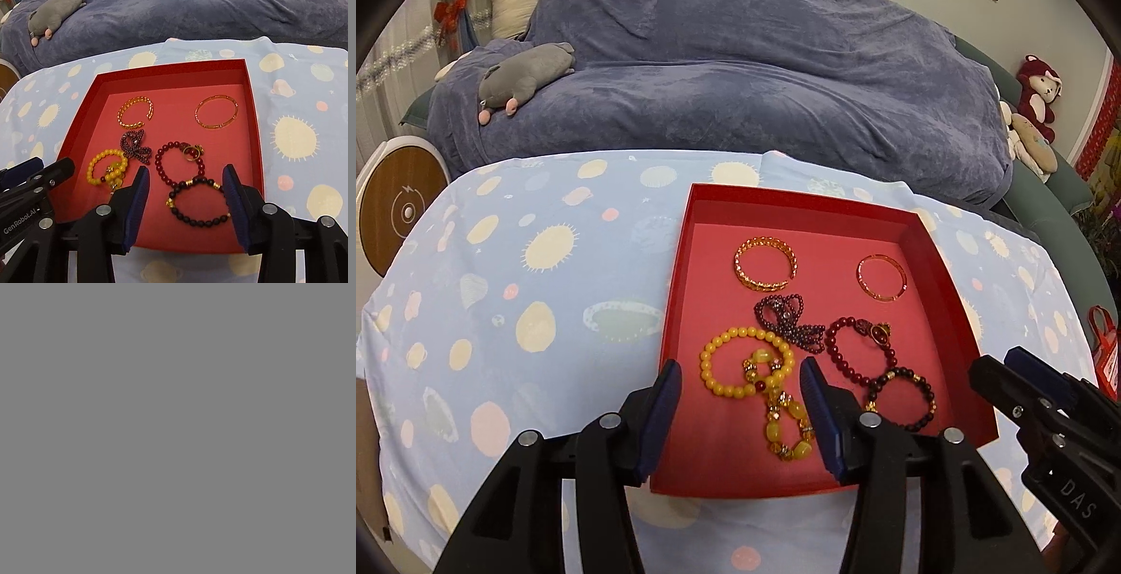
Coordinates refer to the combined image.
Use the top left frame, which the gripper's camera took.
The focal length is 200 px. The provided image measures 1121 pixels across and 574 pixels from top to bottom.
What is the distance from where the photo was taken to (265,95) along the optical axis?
265mm

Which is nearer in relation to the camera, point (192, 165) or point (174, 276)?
point (174, 276)

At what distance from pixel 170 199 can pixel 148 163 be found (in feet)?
0.198

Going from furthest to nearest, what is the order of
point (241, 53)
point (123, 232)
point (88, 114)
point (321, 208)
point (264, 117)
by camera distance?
1. point (241, 53)
2. point (88, 114)
3. point (264, 117)
4. point (321, 208)
5. point (123, 232)

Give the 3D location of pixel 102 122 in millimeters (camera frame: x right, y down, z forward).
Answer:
(-117, -29, 314)

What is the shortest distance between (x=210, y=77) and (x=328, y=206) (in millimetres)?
241

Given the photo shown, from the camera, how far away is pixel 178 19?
27.70 inches

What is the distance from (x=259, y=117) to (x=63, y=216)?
0.295m

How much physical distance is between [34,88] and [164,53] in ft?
1.290

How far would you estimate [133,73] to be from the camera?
11.85 inches

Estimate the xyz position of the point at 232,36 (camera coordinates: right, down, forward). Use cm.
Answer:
(23.8, -42.4, 71.4)

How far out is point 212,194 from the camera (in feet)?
0.703

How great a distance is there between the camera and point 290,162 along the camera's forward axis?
20.8 centimetres

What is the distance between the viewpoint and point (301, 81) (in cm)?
26.4

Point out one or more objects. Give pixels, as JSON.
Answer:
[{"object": "gold ring", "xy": [194, 152]}]

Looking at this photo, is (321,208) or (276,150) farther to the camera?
(276,150)

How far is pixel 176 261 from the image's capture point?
184mm

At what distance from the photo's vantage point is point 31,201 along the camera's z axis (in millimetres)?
95
